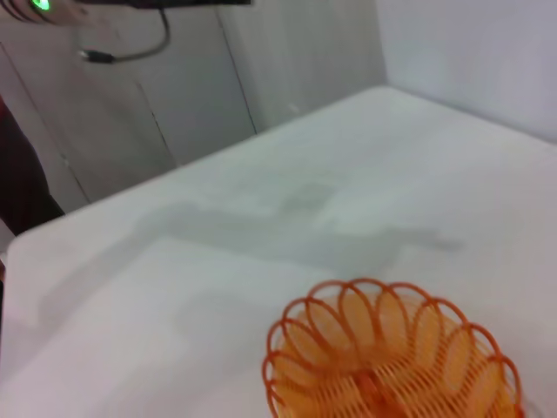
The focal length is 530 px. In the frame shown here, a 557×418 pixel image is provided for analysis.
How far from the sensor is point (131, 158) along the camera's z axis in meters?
1.928

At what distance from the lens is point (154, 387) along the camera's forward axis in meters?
0.427

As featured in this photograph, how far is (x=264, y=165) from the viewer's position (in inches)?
28.23

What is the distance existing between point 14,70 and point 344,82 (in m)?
1.101

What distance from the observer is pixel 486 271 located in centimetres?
45.0

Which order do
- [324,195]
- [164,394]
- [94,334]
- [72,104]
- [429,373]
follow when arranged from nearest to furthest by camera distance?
[429,373]
[164,394]
[94,334]
[324,195]
[72,104]

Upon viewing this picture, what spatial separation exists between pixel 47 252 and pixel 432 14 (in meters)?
0.564

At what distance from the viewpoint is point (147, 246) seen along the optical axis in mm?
610

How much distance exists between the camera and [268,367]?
0.353m

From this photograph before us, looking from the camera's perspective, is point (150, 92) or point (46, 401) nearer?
point (46, 401)

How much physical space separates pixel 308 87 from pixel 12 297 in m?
0.978

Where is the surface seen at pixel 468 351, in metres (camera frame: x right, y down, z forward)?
(0.115, 0.088, 0.332)

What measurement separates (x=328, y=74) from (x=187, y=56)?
2.448 ft

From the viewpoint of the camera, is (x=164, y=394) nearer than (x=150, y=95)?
Yes

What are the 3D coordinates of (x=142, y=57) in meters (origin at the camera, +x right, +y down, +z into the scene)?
(-0.476, -0.515, 1.780)

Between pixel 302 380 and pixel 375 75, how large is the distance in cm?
82.7

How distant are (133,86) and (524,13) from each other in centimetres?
149.4

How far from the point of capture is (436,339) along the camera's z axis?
0.353 metres

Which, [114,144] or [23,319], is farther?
[114,144]

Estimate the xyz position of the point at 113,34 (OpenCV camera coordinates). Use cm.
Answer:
(-55.2, -57.0, 172.0)

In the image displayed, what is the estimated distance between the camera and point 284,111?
1.642 meters

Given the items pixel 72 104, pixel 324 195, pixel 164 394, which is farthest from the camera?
pixel 72 104

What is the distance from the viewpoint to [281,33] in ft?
4.571
